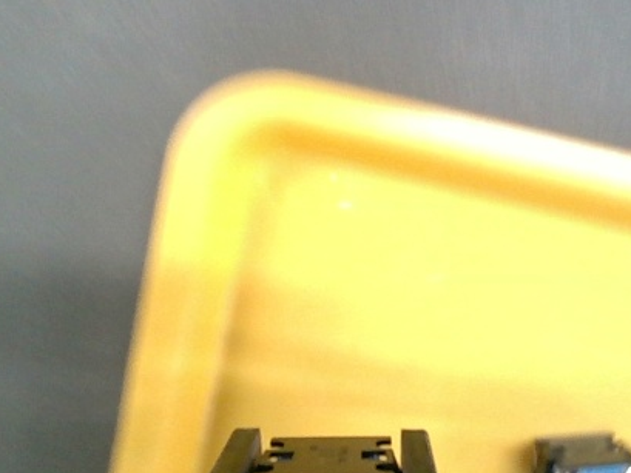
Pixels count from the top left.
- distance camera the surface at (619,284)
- 8.9 inches.
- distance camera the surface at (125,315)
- 9.5 inches.
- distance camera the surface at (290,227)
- 9.2 inches.
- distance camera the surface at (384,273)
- 9.1 inches.
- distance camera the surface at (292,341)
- 9.3 inches.
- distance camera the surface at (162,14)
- 9.1 inches.
